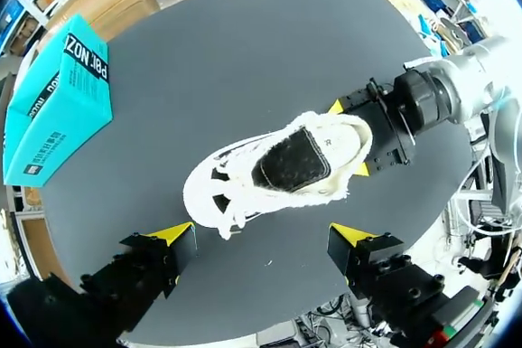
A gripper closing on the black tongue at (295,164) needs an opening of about 5 cm.
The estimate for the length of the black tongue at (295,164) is 7 cm.
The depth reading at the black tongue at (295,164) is 18 cm.
